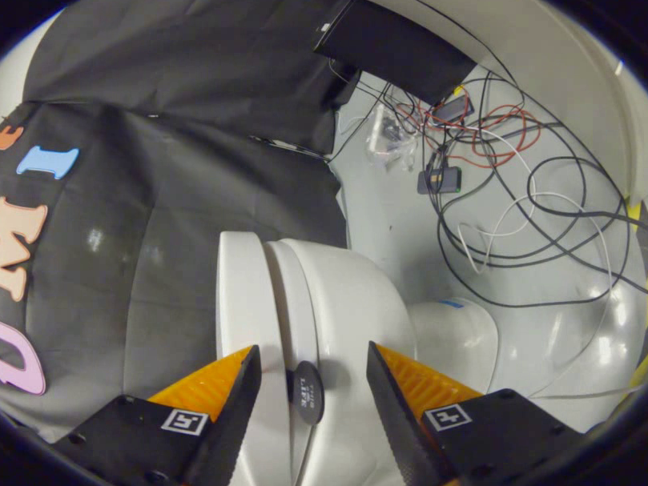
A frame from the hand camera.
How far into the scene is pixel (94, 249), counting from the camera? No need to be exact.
52 cm
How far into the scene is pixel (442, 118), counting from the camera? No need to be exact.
46 cm
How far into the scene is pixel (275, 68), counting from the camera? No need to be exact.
76 cm
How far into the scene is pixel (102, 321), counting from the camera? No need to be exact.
46 cm
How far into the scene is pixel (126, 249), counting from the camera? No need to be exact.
57 cm
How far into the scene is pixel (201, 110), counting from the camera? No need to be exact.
79 cm
